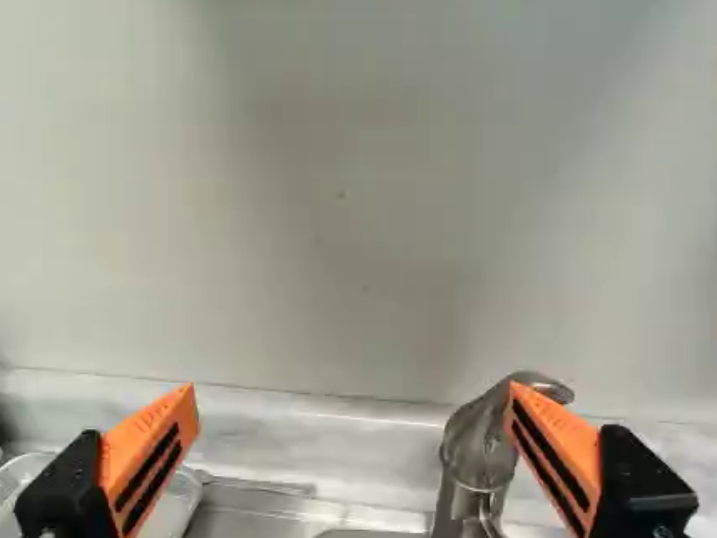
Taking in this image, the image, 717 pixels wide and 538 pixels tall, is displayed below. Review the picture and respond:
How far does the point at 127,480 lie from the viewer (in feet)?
0.39

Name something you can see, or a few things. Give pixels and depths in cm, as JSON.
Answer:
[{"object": "faucet", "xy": [482, 463], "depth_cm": 23.1}]

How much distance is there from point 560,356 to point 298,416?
0.24 m

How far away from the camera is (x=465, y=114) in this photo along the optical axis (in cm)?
25.7

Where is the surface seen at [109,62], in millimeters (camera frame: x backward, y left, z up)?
(-269, 164, 135)

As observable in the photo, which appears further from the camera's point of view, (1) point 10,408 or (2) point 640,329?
(1) point 10,408

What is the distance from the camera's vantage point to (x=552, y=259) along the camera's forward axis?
0.29m

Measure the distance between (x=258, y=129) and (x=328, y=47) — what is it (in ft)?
0.23

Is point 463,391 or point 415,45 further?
point 463,391

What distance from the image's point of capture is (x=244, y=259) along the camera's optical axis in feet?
1.07

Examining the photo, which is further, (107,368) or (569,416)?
(107,368)

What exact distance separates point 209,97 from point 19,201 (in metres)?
0.20

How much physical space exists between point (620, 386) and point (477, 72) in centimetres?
28.2

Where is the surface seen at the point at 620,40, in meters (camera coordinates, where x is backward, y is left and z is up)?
(-0.229, -0.144, 0.125)

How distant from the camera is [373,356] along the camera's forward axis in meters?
0.36

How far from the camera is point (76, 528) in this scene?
0.329 feet

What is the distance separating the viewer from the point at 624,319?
1.010 feet

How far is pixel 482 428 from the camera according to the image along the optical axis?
22.7 centimetres
